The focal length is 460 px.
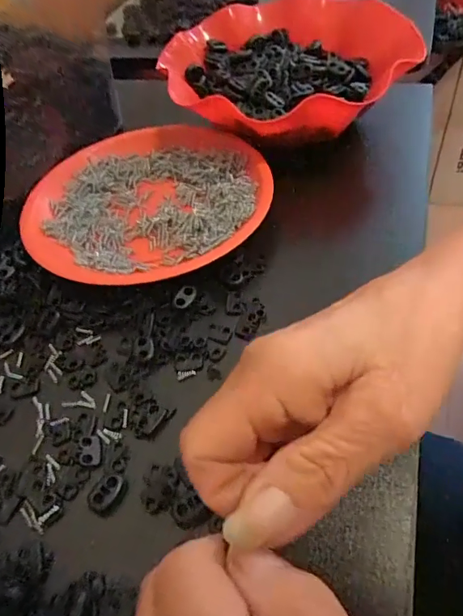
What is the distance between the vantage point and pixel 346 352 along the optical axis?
0.501 ft

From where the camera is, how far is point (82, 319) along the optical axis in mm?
323

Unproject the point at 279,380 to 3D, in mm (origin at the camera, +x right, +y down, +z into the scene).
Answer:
(16, 24, 150)

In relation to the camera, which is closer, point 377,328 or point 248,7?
point 377,328

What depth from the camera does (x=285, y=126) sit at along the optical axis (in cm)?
36.8

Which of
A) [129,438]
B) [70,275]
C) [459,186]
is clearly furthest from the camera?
[459,186]

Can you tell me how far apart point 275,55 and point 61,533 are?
42.9cm

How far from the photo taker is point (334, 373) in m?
0.151

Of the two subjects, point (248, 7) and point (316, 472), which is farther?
point (248, 7)

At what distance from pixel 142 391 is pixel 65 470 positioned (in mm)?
61

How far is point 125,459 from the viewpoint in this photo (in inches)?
10.07

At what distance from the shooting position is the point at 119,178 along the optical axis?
1.380 feet

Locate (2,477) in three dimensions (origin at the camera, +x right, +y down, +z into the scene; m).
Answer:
(-0.130, 0.096, 0.260)

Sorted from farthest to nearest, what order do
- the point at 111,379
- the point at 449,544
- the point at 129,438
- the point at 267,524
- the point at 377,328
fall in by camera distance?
the point at 449,544, the point at 111,379, the point at 129,438, the point at 377,328, the point at 267,524

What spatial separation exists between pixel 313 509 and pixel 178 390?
15.3cm

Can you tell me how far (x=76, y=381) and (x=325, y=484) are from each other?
20.1cm

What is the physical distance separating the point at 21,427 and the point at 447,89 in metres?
1.237

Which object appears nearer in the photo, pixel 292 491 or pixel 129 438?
pixel 292 491

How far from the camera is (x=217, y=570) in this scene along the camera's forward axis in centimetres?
12.6

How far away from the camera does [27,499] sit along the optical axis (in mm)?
249

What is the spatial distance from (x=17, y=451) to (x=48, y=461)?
0.91 inches

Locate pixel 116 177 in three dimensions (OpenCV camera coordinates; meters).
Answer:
(-0.105, -0.120, 0.421)

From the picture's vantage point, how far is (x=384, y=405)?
0.478ft
